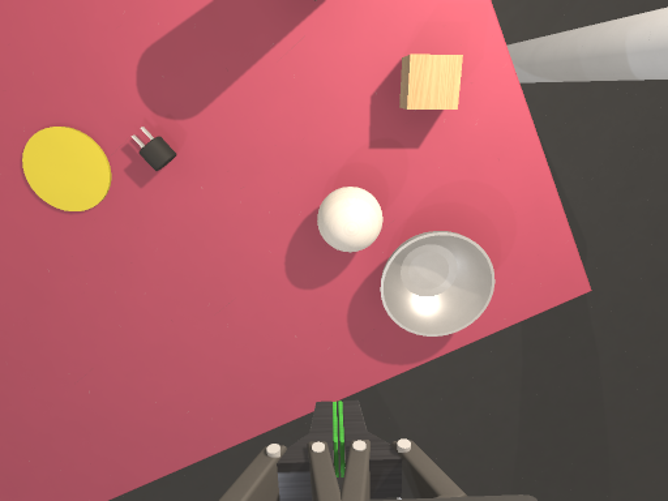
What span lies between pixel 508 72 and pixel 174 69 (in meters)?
0.329

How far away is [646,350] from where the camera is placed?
5.150ft

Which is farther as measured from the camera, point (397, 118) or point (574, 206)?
point (574, 206)

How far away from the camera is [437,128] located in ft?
1.494

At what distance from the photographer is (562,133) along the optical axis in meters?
1.307

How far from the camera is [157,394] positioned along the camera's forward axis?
22.23 inches

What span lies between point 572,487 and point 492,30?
1972mm

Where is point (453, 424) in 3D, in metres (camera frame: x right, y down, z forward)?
(0.451, 0.658, 1.673)

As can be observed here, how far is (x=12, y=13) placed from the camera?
0.414m

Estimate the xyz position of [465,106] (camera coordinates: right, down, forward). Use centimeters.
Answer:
(13.3, -14.6, 44.8)

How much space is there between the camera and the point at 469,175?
0.472 meters

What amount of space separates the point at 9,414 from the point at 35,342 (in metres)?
0.121

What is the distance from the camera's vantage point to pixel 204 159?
463mm

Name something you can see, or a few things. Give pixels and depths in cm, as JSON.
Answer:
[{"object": "plug", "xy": [155, 151], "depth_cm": 43.4}, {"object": "bowl", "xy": [437, 283], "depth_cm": 51.2}, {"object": "coaster", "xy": [67, 168], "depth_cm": 46.1}, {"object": "ball", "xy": [350, 219], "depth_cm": 42.0}, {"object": "block", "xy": [431, 81], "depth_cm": 39.6}]

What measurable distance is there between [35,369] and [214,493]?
1.486 meters

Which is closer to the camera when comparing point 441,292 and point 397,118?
point 397,118

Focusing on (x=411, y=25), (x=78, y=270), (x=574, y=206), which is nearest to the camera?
(x=411, y=25)

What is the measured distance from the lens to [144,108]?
17.52 inches
